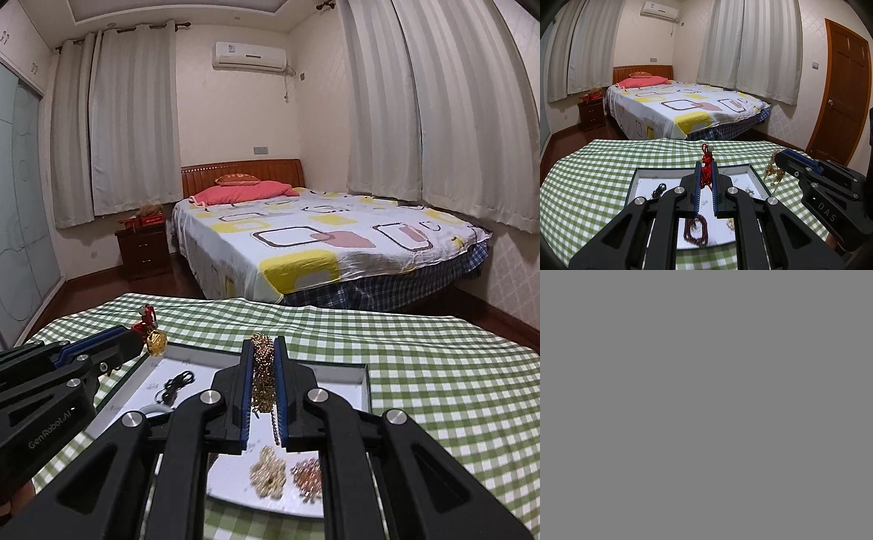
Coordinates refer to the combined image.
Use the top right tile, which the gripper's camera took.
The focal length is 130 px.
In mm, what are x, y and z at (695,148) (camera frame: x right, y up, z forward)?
(-48, -59, 515)

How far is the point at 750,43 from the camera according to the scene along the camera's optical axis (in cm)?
136.9

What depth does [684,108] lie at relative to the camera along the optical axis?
2.293ft

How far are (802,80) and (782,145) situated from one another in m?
0.94

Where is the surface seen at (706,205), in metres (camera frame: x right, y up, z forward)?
(0.000, -0.166, 0.262)

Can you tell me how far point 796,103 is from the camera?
129.9 cm

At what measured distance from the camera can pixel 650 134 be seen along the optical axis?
700 mm

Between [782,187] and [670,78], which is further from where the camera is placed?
[670,78]

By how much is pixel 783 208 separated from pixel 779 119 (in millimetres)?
1764

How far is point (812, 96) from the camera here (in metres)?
1.13

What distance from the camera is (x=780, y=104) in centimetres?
145.5

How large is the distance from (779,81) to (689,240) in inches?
67.94

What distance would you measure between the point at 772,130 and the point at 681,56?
7.513 ft

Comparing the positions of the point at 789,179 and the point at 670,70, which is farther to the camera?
the point at 670,70

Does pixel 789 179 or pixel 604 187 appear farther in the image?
pixel 789 179

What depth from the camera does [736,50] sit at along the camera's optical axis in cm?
152.5

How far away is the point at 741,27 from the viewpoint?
4.379ft
